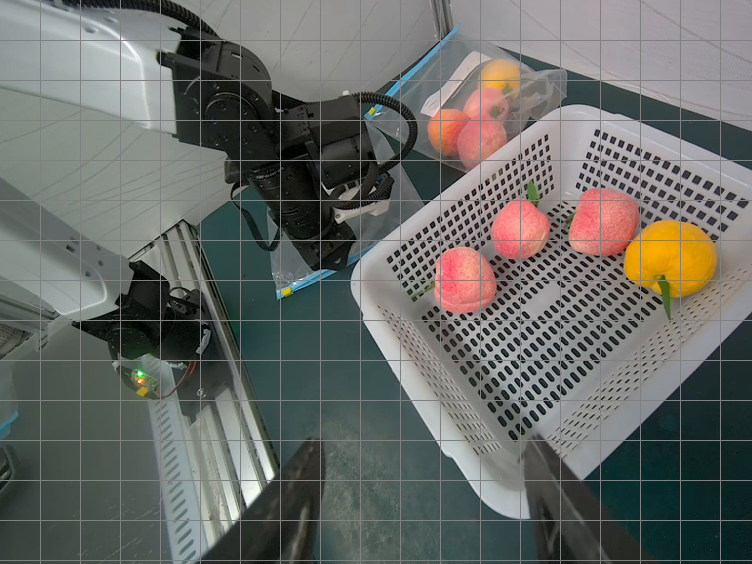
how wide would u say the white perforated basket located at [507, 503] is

approx. 356 millimetres

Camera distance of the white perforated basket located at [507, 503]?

approx. 216 millimetres

